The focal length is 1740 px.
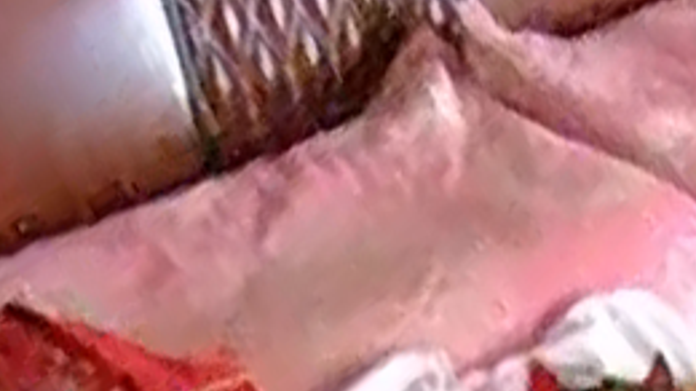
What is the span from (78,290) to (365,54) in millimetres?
389

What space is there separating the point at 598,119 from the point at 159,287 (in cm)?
34.9

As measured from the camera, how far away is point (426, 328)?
113.0 cm

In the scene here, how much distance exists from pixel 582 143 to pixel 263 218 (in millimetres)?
246

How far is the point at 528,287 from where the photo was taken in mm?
1176

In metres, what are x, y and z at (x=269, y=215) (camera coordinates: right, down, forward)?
(-0.057, 0.015, 1.270)

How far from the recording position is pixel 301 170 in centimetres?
134.3

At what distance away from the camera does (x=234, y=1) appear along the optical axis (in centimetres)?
139.7

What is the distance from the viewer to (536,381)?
109.3 centimetres

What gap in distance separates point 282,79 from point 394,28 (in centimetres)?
13.3

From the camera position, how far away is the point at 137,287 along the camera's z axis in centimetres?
125.7

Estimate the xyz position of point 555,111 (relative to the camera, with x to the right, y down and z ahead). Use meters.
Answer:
(0.157, -0.064, 1.311)

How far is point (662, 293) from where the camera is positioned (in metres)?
1.20

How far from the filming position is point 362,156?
134.7 centimetres

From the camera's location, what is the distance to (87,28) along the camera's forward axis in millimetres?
1580

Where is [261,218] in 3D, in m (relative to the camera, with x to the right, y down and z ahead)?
(-0.063, 0.017, 1.266)
